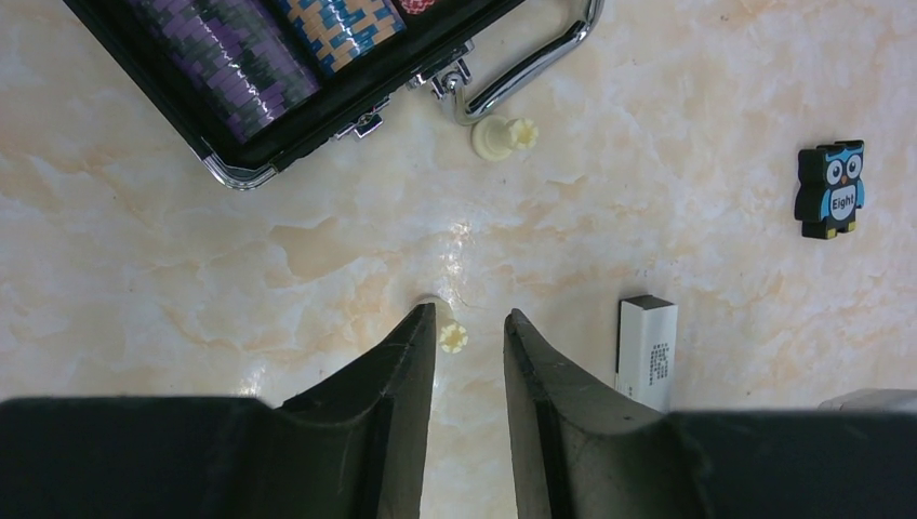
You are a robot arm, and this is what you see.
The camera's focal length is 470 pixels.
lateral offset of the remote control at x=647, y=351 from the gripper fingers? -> right: 0.113 metres
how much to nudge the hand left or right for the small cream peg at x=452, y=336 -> left: 0.007 metres
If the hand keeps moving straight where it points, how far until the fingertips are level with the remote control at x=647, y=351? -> roughly 0.063 metres
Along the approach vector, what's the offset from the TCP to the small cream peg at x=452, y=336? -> roughly 0.036 metres
